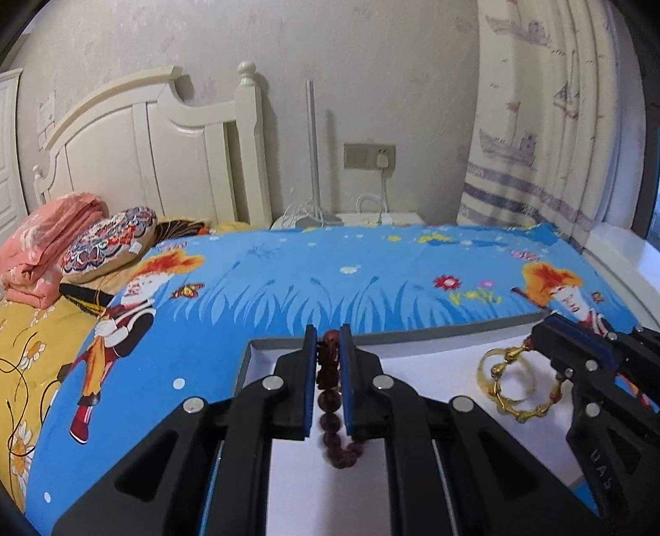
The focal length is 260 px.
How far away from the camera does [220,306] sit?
27.4 centimetres

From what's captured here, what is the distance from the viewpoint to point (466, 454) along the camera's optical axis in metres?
0.043

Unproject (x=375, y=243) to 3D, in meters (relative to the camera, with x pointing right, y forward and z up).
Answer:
(0.069, 0.384, 0.038)

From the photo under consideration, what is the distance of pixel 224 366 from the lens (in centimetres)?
20.8

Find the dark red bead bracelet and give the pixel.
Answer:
[330,408]

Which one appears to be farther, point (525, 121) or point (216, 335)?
point (525, 121)

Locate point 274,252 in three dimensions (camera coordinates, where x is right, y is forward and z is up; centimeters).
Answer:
(-7.9, 36.3, 2.3)

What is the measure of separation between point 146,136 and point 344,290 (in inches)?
37.51

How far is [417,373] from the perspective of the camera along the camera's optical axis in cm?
19.2

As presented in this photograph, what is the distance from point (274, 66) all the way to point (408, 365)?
88.8 cm

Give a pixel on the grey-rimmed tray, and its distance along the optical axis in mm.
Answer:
(246, 363), 181 mm

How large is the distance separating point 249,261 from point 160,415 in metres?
0.231

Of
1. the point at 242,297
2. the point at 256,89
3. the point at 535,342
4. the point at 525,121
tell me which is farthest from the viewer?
the point at 256,89

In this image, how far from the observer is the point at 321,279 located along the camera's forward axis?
1.037 feet

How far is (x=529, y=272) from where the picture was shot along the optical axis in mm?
307

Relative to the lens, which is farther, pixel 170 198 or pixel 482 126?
pixel 170 198

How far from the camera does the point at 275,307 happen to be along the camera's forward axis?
0.903 ft

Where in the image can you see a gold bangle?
(489,372)

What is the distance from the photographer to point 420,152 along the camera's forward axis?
0.791 m

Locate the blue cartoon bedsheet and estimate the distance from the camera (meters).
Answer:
[330, 279], 0.316 meters

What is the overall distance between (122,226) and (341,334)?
754mm
